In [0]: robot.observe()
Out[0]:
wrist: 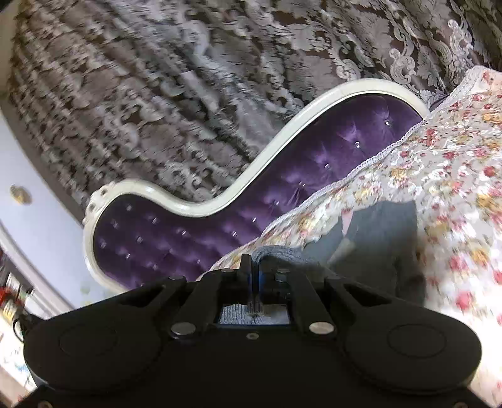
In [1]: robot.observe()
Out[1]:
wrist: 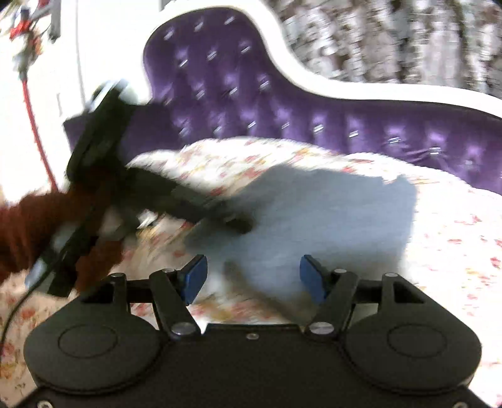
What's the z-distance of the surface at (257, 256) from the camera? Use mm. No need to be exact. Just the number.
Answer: 222
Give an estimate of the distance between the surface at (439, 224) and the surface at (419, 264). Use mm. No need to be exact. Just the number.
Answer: 94
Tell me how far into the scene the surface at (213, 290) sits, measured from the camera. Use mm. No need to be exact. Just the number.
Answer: 193
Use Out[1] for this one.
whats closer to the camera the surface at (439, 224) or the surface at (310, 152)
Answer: surface at (439, 224)
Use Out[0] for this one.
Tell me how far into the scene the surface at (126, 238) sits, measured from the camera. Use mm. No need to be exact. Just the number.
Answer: 813
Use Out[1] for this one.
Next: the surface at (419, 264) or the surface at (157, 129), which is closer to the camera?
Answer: surface at (419, 264)
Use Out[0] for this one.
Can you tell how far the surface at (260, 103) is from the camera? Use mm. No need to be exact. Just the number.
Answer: 575
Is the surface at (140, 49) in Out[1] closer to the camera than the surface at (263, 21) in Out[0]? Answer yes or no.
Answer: no
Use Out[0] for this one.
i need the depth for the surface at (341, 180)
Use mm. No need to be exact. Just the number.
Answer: 573
